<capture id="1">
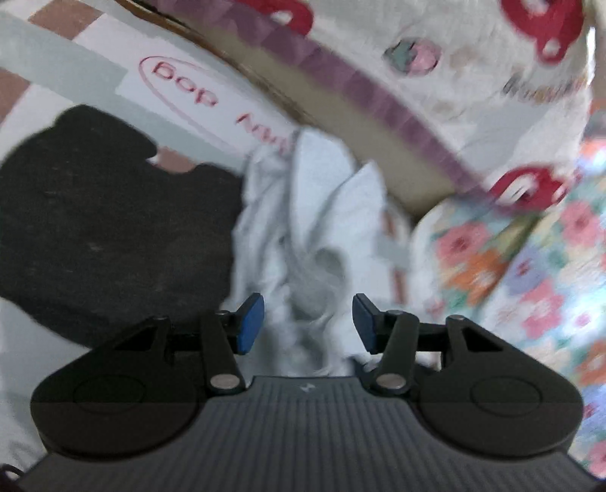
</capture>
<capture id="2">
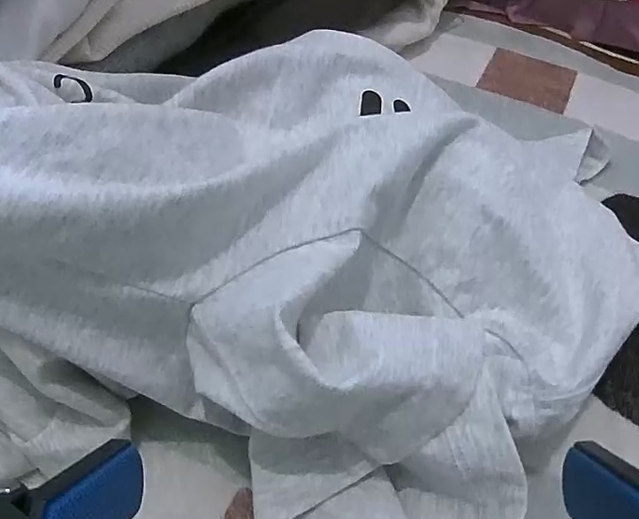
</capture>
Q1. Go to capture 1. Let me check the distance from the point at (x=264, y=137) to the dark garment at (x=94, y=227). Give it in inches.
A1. 8.6 inches

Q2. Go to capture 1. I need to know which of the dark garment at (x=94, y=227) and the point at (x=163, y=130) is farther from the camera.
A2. the point at (x=163, y=130)

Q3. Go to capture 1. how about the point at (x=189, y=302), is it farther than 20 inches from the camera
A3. no

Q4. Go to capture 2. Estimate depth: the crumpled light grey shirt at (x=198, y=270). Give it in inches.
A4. 10.3 inches

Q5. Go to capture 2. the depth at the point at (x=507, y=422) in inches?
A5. 9.9 inches

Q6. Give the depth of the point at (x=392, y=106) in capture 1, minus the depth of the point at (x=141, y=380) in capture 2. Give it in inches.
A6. 3.5 inches

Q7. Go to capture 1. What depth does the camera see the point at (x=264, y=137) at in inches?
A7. 12.3 inches

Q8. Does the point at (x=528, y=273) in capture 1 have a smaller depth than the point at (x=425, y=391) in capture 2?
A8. no

